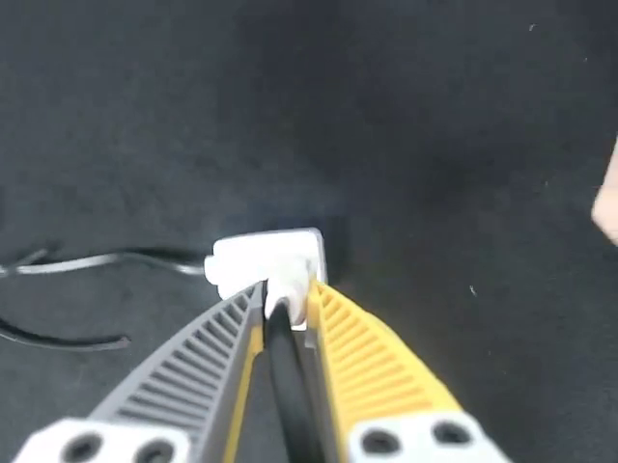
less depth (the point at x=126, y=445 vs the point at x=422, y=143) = The point at x=126, y=445
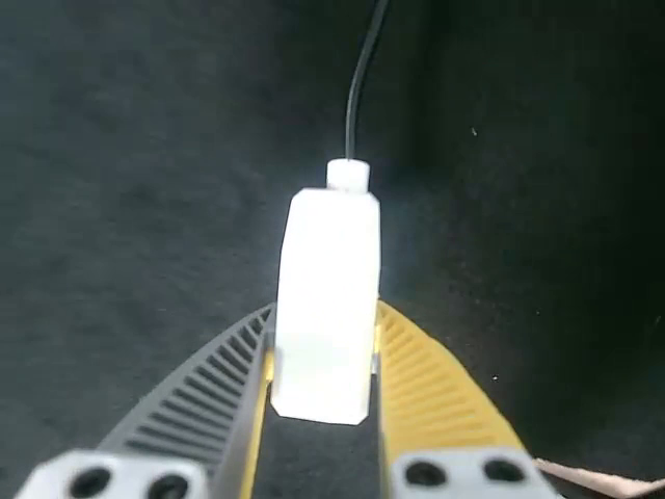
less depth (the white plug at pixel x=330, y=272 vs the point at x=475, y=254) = The white plug at pixel x=330, y=272
